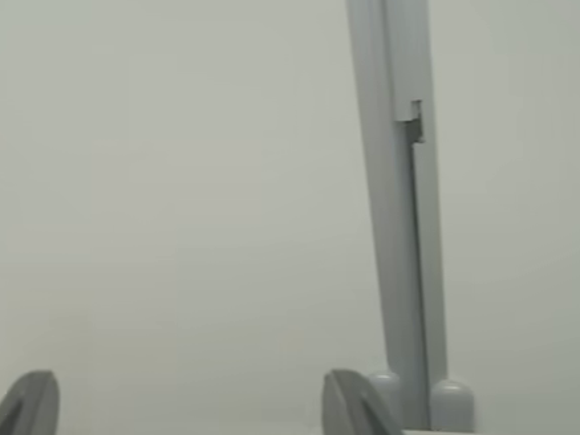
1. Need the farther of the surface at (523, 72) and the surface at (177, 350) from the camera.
the surface at (177, 350)
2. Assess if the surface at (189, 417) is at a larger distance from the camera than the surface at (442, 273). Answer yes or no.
yes
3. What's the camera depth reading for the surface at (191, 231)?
approx. 27.1 inches
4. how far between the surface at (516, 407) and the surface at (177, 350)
approx. 14.1 inches
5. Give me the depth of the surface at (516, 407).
approx. 24.9 inches
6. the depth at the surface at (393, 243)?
approx. 25.1 inches
